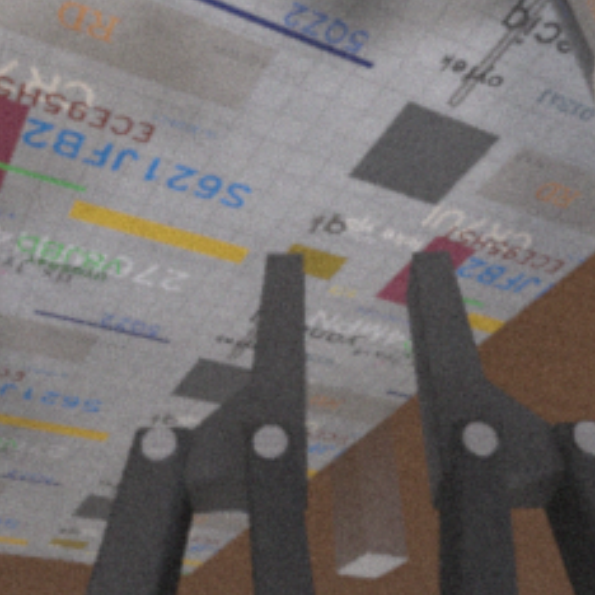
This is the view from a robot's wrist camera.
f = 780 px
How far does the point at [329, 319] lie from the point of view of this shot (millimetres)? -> 421 millimetres, roughly.
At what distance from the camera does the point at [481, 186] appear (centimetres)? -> It's roughly 33.7 centimetres from the lens.
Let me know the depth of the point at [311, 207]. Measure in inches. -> About 13.6 inches from the camera.
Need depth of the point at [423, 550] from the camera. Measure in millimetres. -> 2778 millimetres, roughly.
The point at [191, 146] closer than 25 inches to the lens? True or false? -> True.
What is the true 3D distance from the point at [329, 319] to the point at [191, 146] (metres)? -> Somewhere around 0.144 metres.
